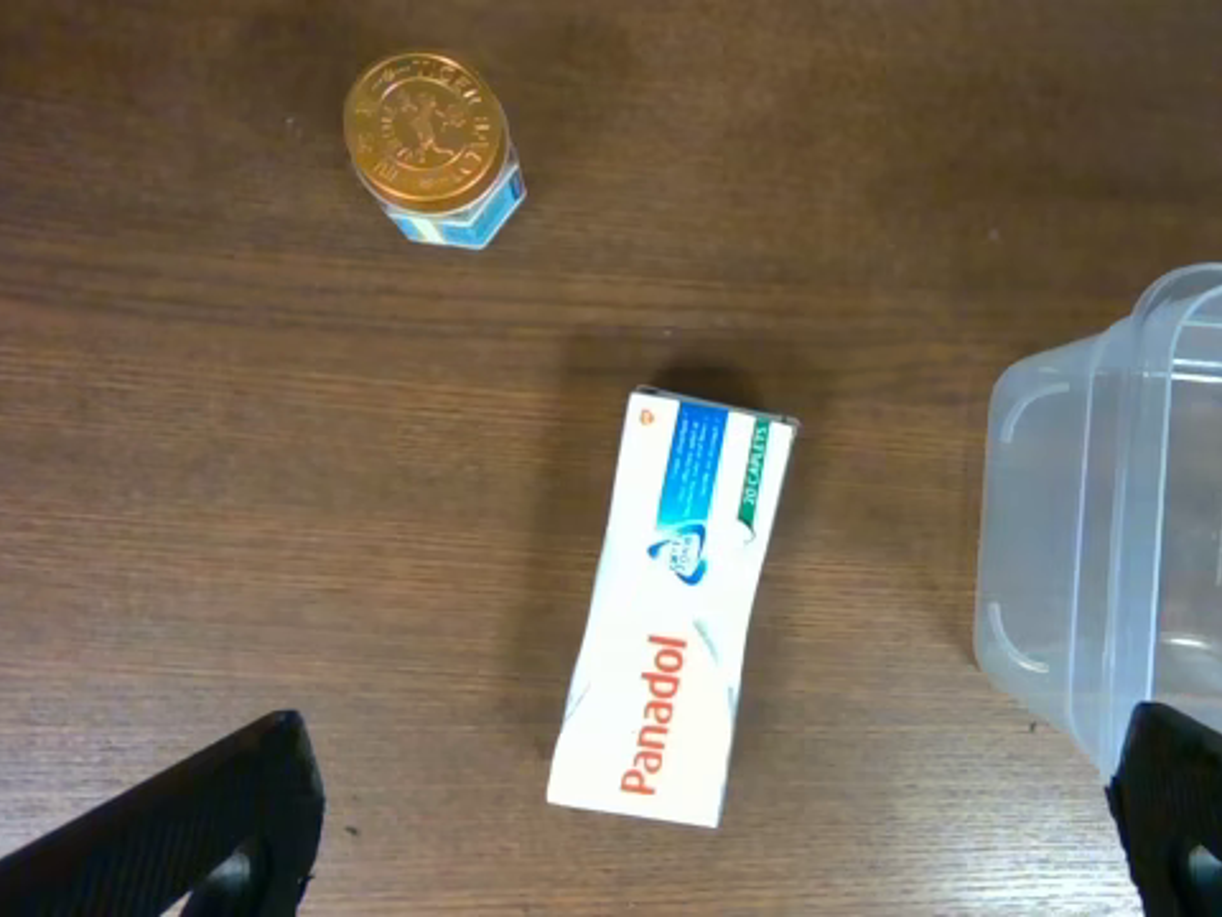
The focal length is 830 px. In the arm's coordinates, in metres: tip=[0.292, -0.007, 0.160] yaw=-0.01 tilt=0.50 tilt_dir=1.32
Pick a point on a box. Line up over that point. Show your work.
Box: at (647, 737)
Spot straight below the gripper: (658, 592)
Error right in the image ≈ -0.003 m
Error up in the image ≈ -0.041 m
Image right, in the arm's axes = (cos(yaw), sin(yaw)) = (cos(-0.01), sin(-0.01)) = (1.000, -0.010)
Image up, in the arm's axes = (-sin(yaw), cos(yaw)) = (0.010, 1.000)
Move = error right * image right + error up * image up = -0.003 * (1.000, -0.010) + (-0.041) * (0.010, 1.000) = (-0.003, -0.041) m
Target = tip + move = (0.292, -0.007) + (-0.003, -0.041) = (0.289, -0.048) m
Distance to move = sqrt((-0.003)^2 + (-0.041)^2) = 0.041 m
Already lined up (within 0.02 m)? 0.041 >= 0.02, so no
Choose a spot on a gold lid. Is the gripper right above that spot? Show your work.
Gold lid: at (426, 128)
Spot straight below the gripper: (658, 592)
Error right in the image ≈ -0.060 m
Error up in the image ≈ 0.120 m
Image right, in the arm's axes = (cos(yaw), sin(yaw)) = (cos(-0.01), sin(-0.01)) = (1.000, -0.010)
Image up, in the arm's axes = (-sin(yaw), cos(yaw)) = (0.010, 1.000)
Move = error right * image right + error up * image up = -0.060 * (1.000, -0.010) + 0.120 * (0.010, 1.000) = (-0.059, 0.121) m
Target = tip + move = (0.292, -0.007) + (-0.059, 0.121) = (0.233, 0.114) m
Distance to move = sqrt((-0.059)^2 + 0.121^2) = 0.135 m
Lined up (within 0.02 m)? 0.135 >= 0.02, so no
